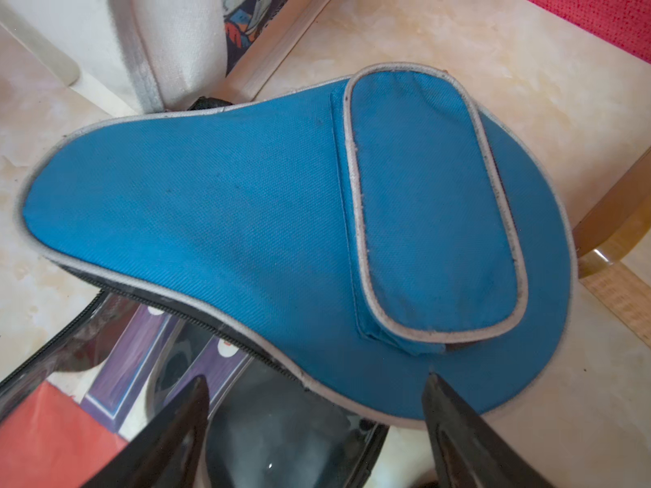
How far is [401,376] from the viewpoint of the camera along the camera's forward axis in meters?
0.116

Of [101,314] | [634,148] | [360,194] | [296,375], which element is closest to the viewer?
[296,375]

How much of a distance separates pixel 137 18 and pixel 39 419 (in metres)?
0.191

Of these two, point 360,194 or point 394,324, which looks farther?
point 360,194

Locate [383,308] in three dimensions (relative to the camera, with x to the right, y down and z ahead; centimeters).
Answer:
(2.4, 2.4, 11.4)

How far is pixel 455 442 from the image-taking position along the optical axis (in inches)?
3.08

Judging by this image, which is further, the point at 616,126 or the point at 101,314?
the point at 616,126

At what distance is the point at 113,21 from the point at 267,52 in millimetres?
149

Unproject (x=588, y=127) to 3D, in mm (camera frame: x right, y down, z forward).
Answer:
(205, -86, 222)

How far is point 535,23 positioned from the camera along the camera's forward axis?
0.252 m

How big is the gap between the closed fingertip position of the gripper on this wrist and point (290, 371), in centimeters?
1.5

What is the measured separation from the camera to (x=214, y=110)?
15.5 centimetres

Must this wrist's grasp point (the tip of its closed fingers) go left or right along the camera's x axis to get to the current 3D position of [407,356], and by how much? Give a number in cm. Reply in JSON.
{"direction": "right", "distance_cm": 3.9}

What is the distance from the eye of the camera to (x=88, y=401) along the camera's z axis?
0.450ft

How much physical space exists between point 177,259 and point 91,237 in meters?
0.040

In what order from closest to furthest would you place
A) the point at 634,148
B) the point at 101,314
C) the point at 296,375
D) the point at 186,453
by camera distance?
the point at 186,453, the point at 296,375, the point at 101,314, the point at 634,148

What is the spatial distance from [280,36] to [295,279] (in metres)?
0.231

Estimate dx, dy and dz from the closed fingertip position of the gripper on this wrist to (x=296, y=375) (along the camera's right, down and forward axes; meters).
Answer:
(-0.007, 0.000, 0.011)

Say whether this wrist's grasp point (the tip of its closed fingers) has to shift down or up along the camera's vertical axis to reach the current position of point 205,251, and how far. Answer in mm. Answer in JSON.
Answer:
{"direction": "up", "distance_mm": 46}

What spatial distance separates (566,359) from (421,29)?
0.265 meters

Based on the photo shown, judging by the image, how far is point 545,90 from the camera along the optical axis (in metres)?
0.231

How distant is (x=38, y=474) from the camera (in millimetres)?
128

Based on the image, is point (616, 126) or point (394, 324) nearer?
point (394, 324)

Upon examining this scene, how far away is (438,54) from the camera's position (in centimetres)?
24.0

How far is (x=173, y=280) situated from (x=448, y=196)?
0.433 ft

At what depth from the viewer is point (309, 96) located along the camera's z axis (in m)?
0.161

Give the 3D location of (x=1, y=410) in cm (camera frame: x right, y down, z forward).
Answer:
(-17.0, 8.1, 13.6)
